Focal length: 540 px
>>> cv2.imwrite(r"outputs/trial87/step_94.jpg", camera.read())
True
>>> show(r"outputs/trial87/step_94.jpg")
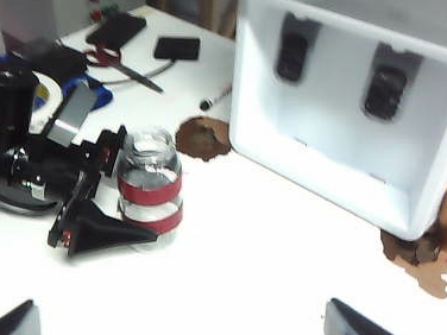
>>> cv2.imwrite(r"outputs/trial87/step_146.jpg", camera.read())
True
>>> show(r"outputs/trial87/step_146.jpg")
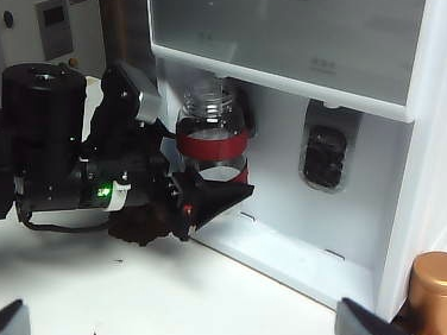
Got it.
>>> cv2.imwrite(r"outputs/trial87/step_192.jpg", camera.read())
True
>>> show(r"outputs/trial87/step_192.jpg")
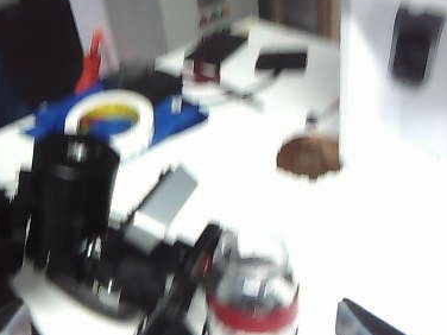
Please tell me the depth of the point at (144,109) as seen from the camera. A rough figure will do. The distance between the lens and the point at (144,109) is 69 cm.
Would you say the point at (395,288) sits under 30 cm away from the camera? no
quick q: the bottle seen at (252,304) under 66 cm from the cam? yes
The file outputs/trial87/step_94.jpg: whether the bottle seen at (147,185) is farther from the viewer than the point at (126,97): no
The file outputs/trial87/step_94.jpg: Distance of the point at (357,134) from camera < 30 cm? no
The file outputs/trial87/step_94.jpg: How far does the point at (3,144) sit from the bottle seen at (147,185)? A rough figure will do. The distance of the bottle seen at (147,185) from the point at (3,144) is about 14 cm.
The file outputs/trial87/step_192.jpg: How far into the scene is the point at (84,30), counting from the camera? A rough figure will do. The point at (84,30) appears at a camera distance of 257 cm.
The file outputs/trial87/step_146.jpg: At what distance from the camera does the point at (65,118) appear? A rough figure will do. Along the camera's viewing axis, the point at (65,118) is 40 cm out.
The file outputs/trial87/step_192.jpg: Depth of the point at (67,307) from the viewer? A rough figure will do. Relative to the camera, the point at (67,307) sits at a depth of 50 cm.
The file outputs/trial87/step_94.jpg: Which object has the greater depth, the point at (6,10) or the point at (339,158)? Between the point at (6,10) and the point at (339,158), the more distant from the lens is the point at (6,10).
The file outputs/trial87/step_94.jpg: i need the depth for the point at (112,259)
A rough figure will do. The point at (112,259) appears at a camera distance of 55 cm.
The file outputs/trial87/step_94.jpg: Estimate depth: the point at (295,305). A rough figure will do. The camera depth at the point at (295,305) is 52 cm.
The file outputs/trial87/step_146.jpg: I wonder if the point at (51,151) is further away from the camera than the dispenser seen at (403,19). yes
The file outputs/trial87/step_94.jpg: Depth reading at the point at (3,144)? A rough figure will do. The point at (3,144) sits 50 cm from the camera.
